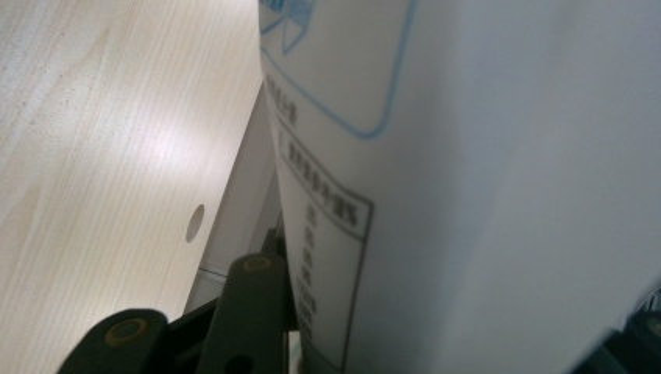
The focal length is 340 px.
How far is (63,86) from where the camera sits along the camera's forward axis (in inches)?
6.17

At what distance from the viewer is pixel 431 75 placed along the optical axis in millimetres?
45

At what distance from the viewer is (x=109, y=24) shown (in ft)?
0.56

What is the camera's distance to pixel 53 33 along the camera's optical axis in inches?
5.59

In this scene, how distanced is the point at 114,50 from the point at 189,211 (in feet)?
0.85

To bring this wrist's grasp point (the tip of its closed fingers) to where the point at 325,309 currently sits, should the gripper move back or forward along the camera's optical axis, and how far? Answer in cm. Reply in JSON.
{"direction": "back", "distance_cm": 4.5}

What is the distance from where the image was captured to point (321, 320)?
68 mm

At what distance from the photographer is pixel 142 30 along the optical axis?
20.0 centimetres

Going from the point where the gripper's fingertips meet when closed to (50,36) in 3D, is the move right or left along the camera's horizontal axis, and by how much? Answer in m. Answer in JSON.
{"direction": "left", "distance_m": 0.126}

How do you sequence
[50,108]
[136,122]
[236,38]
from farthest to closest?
[236,38] > [136,122] > [50,108]

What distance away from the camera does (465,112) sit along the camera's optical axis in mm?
45

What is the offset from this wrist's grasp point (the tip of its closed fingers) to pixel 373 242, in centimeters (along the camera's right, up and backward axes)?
(-0.2, -0.1, 5.6)

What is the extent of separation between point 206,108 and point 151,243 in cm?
14.5

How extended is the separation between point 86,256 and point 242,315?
213mm

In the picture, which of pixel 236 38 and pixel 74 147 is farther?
pixel 236 38

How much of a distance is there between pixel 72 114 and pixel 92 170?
43 mm

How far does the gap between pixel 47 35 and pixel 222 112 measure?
265mm

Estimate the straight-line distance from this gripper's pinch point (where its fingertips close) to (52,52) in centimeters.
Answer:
14.8

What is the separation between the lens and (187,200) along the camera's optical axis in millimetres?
395

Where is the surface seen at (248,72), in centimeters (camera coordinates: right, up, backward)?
(-10.6, 15.3, -44.7)

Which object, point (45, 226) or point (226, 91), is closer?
point (45, 226)

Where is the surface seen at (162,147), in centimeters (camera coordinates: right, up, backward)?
(-13.8, 3.4, -28.0)

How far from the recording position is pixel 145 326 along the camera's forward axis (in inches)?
2.72

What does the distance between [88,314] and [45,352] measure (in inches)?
1.44

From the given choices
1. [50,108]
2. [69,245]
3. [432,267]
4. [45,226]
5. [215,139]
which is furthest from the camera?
[215,139]

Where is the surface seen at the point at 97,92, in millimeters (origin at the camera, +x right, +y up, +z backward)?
(-124, 51, -180)

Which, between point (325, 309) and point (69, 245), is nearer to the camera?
point (325, 309)
